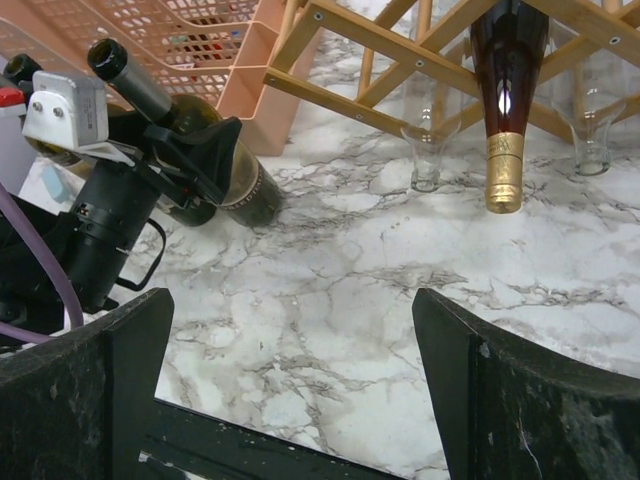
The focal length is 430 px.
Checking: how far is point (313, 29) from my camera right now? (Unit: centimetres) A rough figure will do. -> 39 centimetres.
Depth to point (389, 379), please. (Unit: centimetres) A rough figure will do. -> 46 centimetres.
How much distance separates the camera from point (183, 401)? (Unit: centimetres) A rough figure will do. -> 53 centimetres.
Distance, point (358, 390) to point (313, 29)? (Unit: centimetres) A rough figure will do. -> 36 centimetres.
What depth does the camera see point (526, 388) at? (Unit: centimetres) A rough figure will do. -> 7 centimetres.
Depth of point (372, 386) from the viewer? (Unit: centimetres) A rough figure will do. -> 46 centimetres.
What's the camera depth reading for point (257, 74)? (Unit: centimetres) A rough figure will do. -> 59 centimetres.
